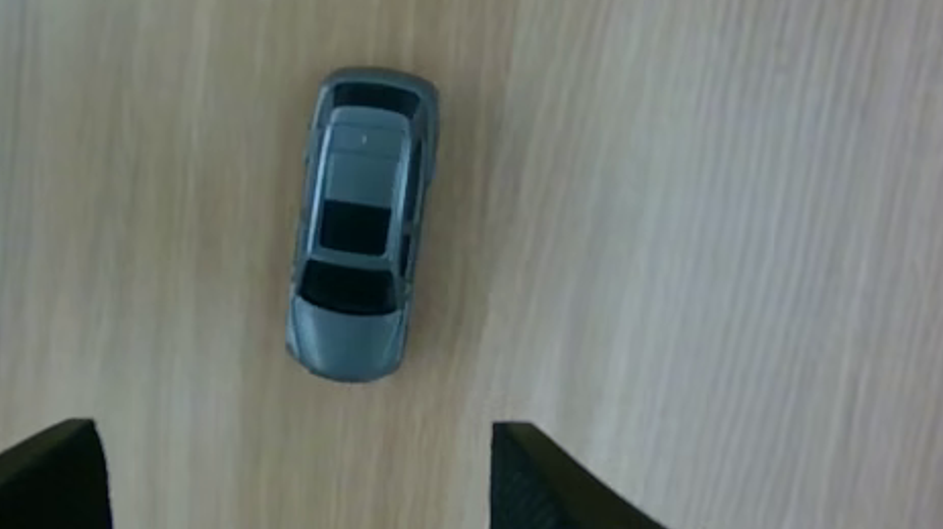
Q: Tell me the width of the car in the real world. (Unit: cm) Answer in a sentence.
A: That'd be about 2.5 cm.
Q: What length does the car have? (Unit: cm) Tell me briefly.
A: close to 6.7 cm
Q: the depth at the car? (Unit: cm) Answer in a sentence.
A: The camera is 16.2 cm from the car.
